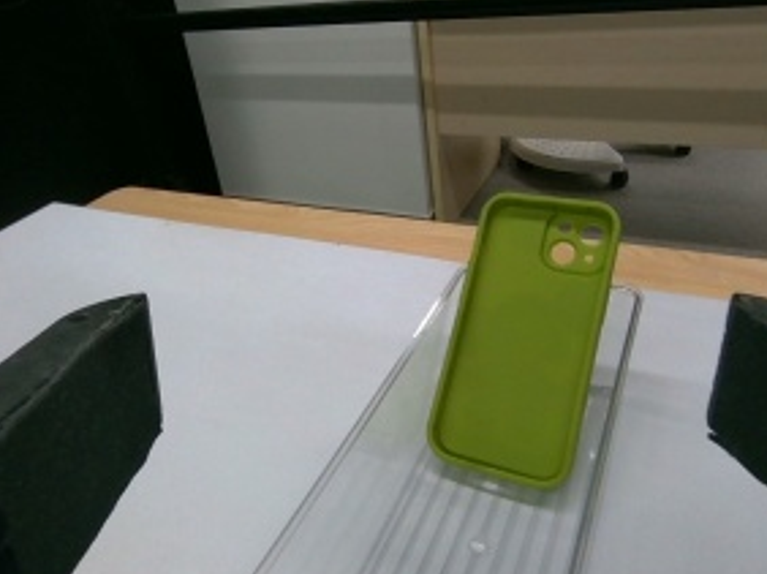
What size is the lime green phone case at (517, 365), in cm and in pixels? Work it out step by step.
True size ≈ 15.1 cm
Edge pixels: (493, 474), (554, 200)
Size in the image = √((554 - 493)² + (474 - 200)²) = 281 px
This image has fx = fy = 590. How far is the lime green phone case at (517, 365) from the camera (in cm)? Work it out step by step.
Depth = focal length · true size / size in the image = 590 · 15.1 / 281 = 31.7 cm
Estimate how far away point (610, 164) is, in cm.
184.0
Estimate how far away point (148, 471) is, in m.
0.34
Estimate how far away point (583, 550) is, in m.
0.27
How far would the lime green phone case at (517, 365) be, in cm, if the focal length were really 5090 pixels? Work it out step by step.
Depth = focal length · true size / size in the image = 5090 · 15.1 / 281 = 273.5 cm
